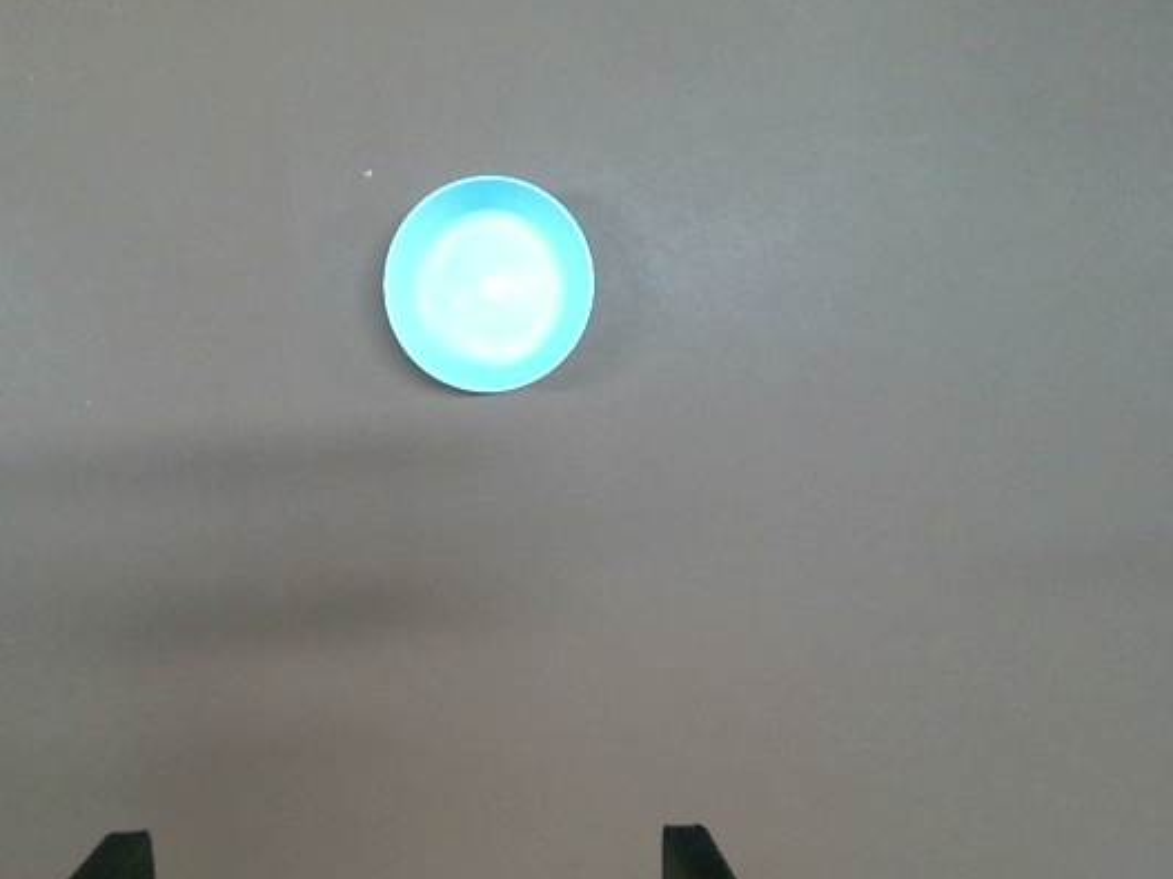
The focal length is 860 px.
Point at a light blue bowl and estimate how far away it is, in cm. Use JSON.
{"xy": [488, 281], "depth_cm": 52.3}
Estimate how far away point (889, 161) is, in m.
0.50
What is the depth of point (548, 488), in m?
0.55
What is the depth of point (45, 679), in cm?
59.0
